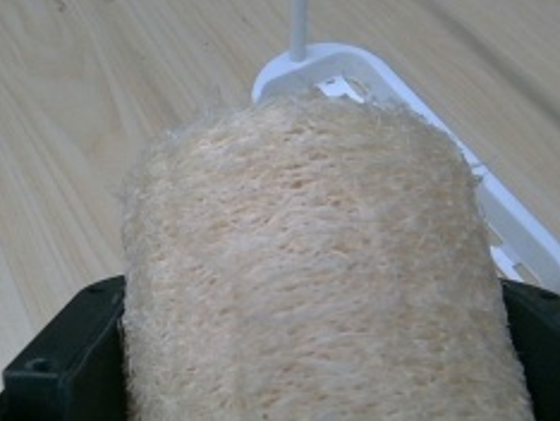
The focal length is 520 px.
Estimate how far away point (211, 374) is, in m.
0.069
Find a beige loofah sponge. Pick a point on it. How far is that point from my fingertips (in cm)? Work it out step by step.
Where the fingertips would meet: pixel (303, 300), depth ≈ 11.2 cm
Beige loofah sponge: pixel (319, 343), depth ≈ 6.6 cm
Forward = object depth - fingertip depth = 6.6 - 11.2 = -4.6 cm
Right of the fingertips ≈ -0.2 cm
Down from the fingertips ≈ 0.3 cm
Total distance = √(forward² + right² + down²) = √((-4.6)² + (-0.2)² + 0.3²) = 4.6 cm
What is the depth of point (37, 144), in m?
0.245
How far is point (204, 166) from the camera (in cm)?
7.7
